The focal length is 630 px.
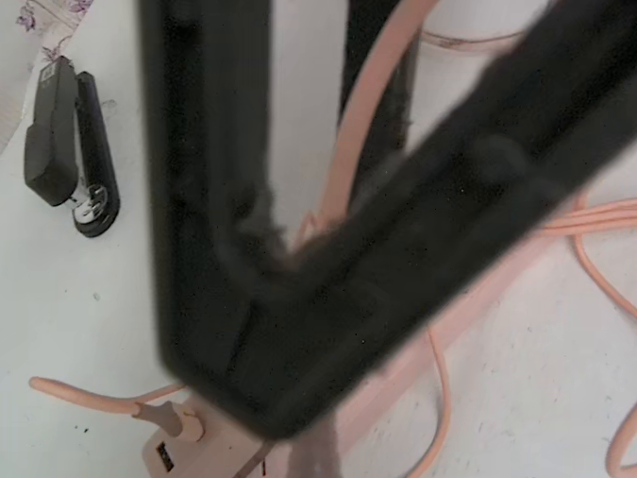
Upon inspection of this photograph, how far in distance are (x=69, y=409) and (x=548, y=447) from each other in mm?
284

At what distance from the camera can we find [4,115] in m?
0.574

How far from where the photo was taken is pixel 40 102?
46.4 centimetres

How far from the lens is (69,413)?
404mm

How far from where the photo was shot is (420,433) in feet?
1.004

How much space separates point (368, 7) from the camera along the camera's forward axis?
0.092 metres

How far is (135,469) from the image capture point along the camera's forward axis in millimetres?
366

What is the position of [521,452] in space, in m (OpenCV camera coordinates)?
(0.089, 0.086, 0.284)

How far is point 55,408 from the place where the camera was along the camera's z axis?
0.410m

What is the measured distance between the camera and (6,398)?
43.2 cm

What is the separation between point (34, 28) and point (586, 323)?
1.734 ft

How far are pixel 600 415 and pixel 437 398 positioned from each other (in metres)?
0.071

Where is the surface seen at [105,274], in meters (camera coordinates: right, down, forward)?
(-0.145, 0.021, 0.435)

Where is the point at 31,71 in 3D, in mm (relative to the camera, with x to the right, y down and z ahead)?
(-267, -148, 584)

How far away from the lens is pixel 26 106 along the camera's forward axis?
1.918ft
